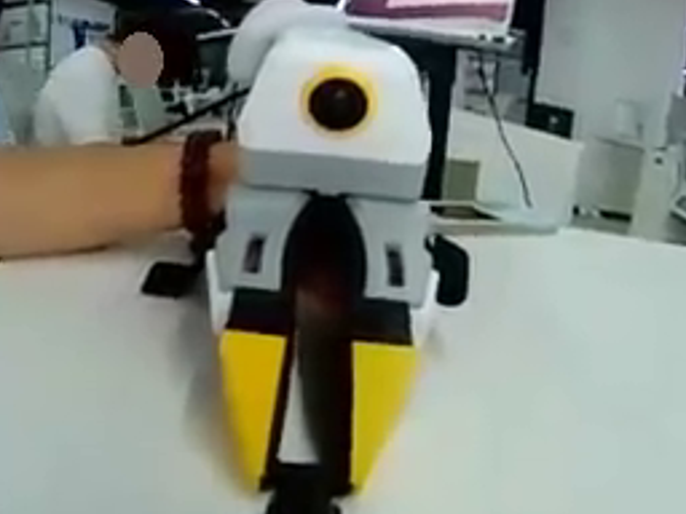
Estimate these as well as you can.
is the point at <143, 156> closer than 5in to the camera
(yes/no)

no

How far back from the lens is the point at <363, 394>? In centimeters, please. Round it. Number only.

17

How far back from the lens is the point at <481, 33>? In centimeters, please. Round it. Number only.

59

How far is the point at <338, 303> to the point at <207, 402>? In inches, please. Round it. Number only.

3

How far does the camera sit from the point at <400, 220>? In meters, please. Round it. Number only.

0.22

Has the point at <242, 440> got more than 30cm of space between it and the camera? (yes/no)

no

